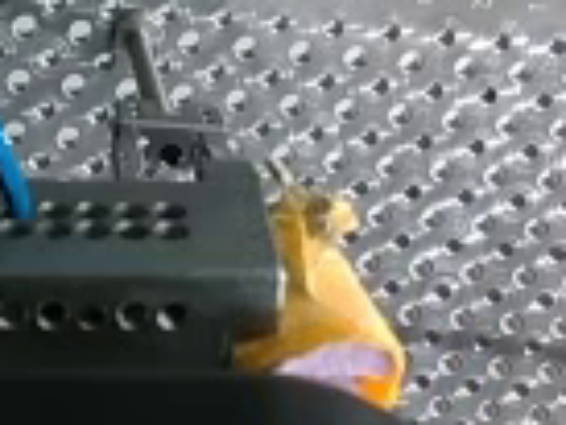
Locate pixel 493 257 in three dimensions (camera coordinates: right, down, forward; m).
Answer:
(0.082, 0.018, 0.517)

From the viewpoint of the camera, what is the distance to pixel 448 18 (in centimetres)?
47.8

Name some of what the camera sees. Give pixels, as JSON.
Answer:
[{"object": "grey connector", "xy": [47, 233]}]

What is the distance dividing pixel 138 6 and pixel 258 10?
0.146ft

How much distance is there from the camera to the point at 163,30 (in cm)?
46.1

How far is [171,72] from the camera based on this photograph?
0.47 meters

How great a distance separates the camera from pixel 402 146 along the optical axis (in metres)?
0.49

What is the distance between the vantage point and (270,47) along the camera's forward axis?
1.544 feet

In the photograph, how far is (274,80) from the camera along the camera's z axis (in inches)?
18.76

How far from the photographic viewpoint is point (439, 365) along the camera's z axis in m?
0.53

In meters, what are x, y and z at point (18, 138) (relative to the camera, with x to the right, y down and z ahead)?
(-0.101, -0.029, 0.469)

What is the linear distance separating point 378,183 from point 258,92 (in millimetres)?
61

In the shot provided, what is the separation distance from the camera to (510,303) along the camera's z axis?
1.725ft
